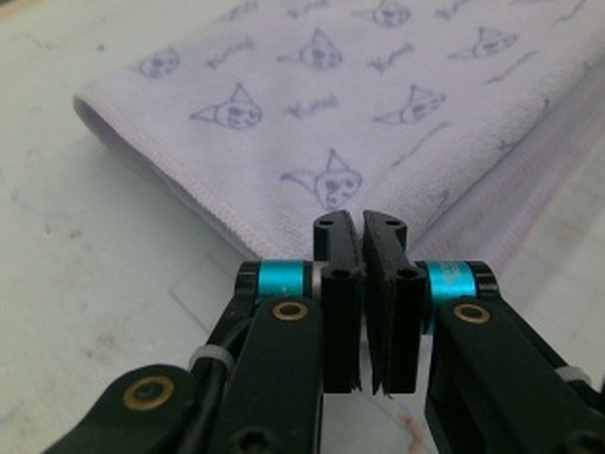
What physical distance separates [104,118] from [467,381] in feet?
0.59

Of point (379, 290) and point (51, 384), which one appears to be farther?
point (51, 384)

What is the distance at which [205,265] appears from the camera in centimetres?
15.9

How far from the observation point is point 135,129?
178 mm

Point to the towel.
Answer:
[369,104]

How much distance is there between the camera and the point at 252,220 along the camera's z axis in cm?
14.2

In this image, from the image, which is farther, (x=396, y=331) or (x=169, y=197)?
(x=169, y=197)

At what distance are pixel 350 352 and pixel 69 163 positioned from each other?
0.586ft

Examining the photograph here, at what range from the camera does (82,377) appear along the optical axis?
0.14 meters

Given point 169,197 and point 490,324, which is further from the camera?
point 169,197

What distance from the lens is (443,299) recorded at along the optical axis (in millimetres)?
79

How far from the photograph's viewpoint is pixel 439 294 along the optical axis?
0.261ft

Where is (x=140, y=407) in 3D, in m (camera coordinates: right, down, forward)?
(-0.021, 0.023, 0.054)

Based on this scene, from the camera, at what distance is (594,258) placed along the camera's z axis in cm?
14.3

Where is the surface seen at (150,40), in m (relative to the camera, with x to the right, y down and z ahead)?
(-0.095, -0.116, 0.256)

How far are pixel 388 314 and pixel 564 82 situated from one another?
0.15 meters

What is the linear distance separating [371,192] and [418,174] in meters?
0.02

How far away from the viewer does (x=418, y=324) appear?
0.08 meters
